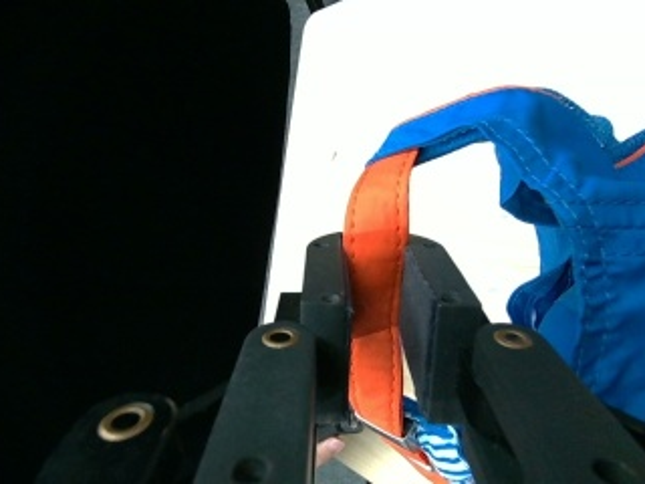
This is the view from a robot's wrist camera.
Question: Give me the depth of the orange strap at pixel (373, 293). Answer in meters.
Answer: 0.108

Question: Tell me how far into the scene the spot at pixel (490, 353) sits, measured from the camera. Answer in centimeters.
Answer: 6.8

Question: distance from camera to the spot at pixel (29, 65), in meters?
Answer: 0.888

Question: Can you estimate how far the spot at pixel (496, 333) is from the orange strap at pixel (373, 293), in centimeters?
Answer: 3.9

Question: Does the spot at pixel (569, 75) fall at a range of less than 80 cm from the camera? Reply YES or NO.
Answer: YES.

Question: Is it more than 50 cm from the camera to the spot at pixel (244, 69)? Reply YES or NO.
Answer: YES.

